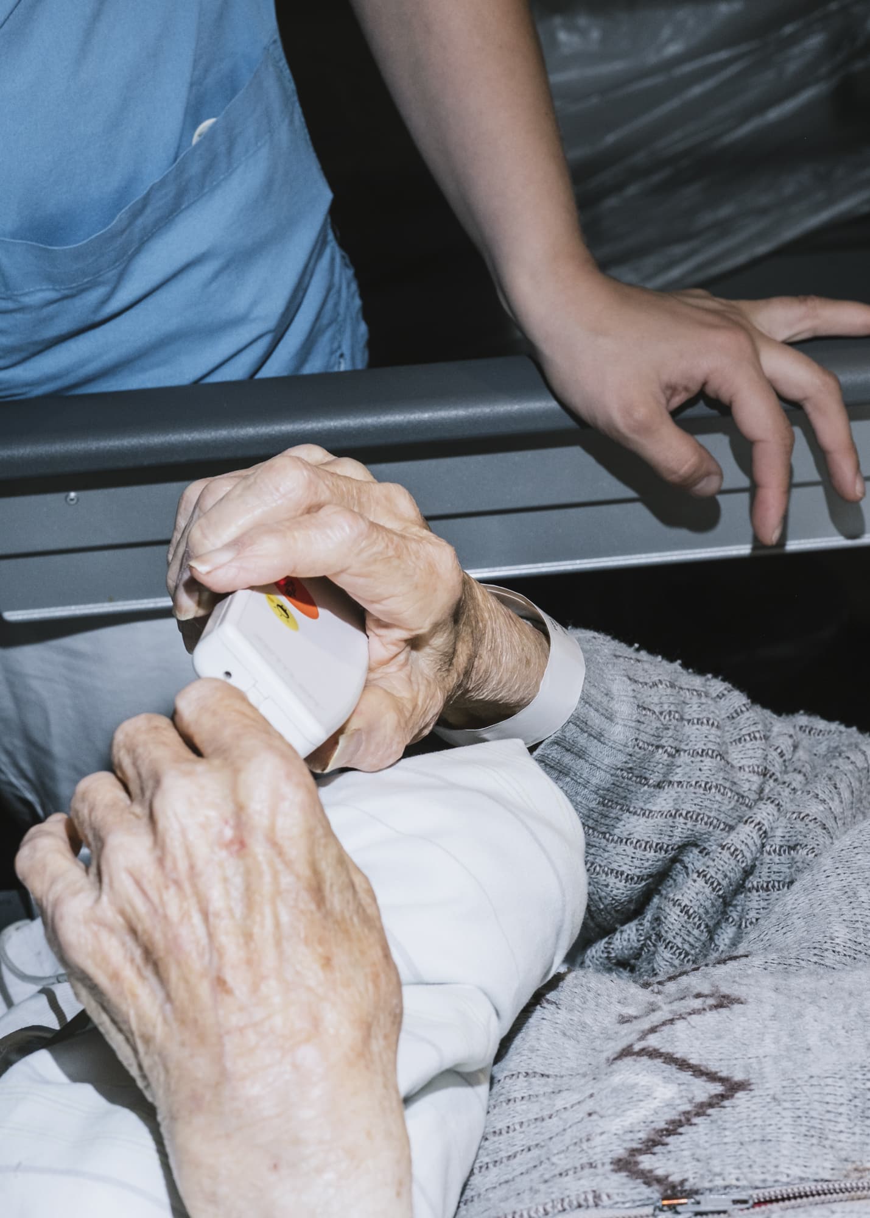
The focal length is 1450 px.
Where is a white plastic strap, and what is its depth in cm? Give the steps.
Location: (548, 690)
Endpoints: (514, 738), (556, 621)
Size in the image = sqrt((556 - 514)**2 + (738 - 621)**2) = 124 px
Real size ~ 5.2 cm
Distance = focal length * real size / size in the image = 1450 * 5.2 / 124 = 60.8 cm
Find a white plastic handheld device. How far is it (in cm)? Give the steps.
Location: (290, 655)
Endpoints: (222, 600), (354, 706)
Size in the image = sqrt((354 - 222)**2 + (706 - 600)**2) = 169 px
Real size ~ 5.2 cm
Distance = focal length * real size / size in the image = 1450 * 5.2 / 169 = 44.6 cm
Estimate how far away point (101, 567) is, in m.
0.73
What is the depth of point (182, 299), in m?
0.73
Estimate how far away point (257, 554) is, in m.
0.45
